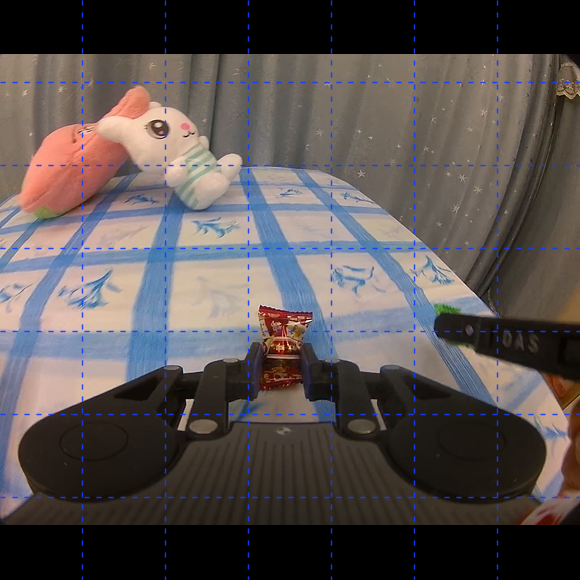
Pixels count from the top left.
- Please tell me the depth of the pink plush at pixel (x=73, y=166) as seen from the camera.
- 24.8 cm
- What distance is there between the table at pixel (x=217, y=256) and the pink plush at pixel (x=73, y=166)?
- 24.5 cm
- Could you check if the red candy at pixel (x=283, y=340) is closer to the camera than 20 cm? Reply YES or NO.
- YES
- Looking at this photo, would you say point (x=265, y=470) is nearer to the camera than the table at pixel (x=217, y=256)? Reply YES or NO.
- YES
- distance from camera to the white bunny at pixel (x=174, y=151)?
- 27.3 cm
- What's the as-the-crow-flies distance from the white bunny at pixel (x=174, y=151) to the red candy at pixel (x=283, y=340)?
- 25.6 cm
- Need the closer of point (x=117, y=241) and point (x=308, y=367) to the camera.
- point (x=308, y=367)
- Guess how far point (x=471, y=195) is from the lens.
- 73.8 cm
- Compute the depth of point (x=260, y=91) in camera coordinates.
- 43.7 cm
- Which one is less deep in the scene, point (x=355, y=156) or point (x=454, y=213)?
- point (x=355, y=156)
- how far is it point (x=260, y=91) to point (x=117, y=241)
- 40.2 cm
